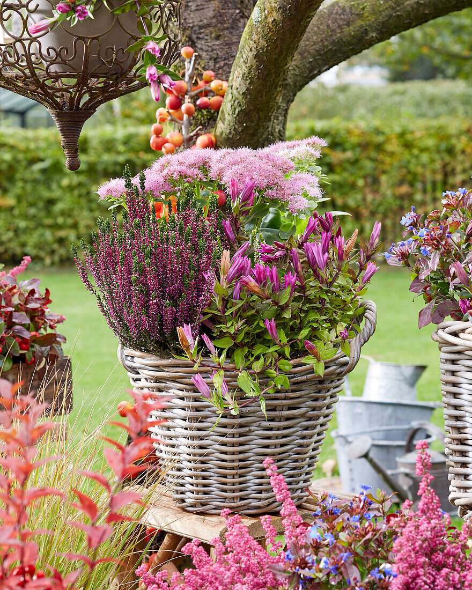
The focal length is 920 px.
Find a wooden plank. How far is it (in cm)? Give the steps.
Position in the image: (213, 522)
Opposite edges: (141, 520), (352, 495)
Apparent span = sqrt((352 - 141)^2 + (520 - 495)^2) = 212 px
Physical span: about 34.1 cm
Distance = focal length * physical span / apparent span = 920 * 34.1 / 212 = 148.0 cm
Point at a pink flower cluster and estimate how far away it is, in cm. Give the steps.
Position in the image: (237, 168)
Opposite edges: (99, 187), (315, 175)
Apparent span = sqrt((315 - 99)^2 + (187 - 175)^2) = 216 px
Physical span: about 35.8 cm
Distance = focal length * physical span / apparent span = 920 * 35.8 / 216 = 152.5 cm
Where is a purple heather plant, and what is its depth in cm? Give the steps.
Position in the image: (153, 271)
Opposite edges: (134, 347), (189, 193)
Apparent span = sqrt((189 - 134)^2 + (347 - 193)^2) = 164 px
Physical span: about 25.6 cm
Distance = focal length * physical span / apparent span = 920 * 25.6 / 164 = 143.6 cm
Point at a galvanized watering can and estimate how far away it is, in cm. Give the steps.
Position in the image: (407, 465)
Opposite edges: (351, 443), (448, 482)
Apparent span = sqrt((448 - 351)^2 + (482 - 443)^2) = 105 px
Physical span: about 28.1 cm
Distance = focal length * physical span / apparent span = 920 * 28.1 / 105 = 246.2 cm
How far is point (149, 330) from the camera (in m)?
1.44
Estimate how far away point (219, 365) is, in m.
1.41
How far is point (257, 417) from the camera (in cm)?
143.7
